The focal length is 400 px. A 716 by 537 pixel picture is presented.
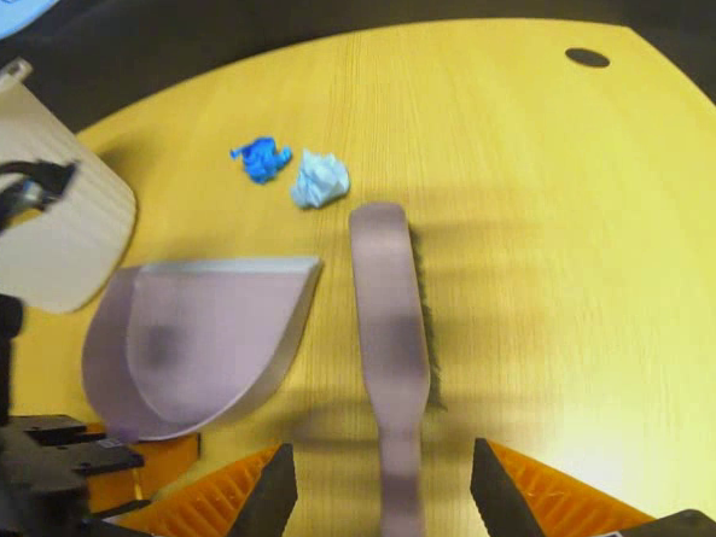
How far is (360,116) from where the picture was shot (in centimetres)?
34.5

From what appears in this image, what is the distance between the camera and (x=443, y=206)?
0.897 feet

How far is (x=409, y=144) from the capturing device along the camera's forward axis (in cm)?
31.2

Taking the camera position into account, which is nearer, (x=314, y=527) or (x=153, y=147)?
(x=314, y=527)

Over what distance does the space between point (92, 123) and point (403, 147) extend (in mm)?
623

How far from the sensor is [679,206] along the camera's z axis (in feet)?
0.739

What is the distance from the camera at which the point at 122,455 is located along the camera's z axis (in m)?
0.154

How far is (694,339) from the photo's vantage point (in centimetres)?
18.1

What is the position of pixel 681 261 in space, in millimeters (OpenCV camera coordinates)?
(233, -14, 207)

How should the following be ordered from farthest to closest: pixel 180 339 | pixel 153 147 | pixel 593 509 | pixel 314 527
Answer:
1. pixel 153 147
2. pixel 180 339
3. pixel 314 527
4. pixel 593 509

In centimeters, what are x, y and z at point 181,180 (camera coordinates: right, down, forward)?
(-18.6, -10.9, 37.1)

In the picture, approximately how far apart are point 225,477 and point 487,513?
0.093 metres

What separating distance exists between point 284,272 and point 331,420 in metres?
0.119

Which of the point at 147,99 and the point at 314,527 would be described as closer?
the point at 314,527

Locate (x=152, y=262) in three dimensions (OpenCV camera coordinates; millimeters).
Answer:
(-192, -11, 325)

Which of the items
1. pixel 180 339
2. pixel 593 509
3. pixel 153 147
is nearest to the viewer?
pixel 593 509

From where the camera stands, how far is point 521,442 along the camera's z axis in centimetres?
18.7

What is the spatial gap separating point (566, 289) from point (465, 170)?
0.129m

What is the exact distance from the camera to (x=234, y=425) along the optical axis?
0.234 m

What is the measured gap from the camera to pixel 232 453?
0.225 metres

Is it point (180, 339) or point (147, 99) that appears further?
point (147, 99)

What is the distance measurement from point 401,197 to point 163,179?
272mm

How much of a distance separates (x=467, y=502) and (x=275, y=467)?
0.133 m
